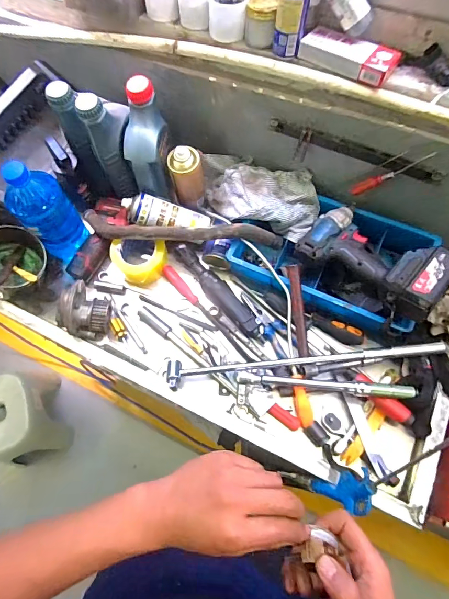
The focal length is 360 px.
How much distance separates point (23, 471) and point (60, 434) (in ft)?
0.585

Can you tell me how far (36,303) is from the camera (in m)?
0.745

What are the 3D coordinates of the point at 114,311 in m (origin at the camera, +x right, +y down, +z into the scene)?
(-0.225, 0.024, 0.733)

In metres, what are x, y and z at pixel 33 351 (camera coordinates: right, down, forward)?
(-0.811, 0.219, 1.513)

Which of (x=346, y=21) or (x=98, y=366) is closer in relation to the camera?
(x=346, y=21)

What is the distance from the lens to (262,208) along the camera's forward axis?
0.695m

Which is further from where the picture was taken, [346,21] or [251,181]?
[251,181]

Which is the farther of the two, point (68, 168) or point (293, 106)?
point (68, 168)

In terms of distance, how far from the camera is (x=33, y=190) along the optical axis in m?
0.613

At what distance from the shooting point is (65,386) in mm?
1515

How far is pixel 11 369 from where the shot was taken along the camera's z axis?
1503 mm

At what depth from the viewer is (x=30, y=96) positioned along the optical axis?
2.491 ft

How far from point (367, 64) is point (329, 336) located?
1.478 feet

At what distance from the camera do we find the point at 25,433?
124.5 cm

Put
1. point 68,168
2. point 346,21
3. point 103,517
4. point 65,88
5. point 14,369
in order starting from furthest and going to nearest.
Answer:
point 14,369 → point 68,168 → point 65,88 → point 346,21 → point 103,517

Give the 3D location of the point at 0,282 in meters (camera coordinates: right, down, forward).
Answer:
(-0.407, -0.031, 0.642)

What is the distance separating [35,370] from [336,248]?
1366 millimetres

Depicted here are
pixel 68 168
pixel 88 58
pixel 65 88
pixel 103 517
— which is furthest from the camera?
pixel 88 58

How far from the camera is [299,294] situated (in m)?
0.647

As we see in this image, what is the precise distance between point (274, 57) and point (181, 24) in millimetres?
178

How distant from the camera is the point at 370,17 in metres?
0.517

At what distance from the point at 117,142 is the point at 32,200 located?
187 millimetres

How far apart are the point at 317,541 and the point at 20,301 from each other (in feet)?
2.189
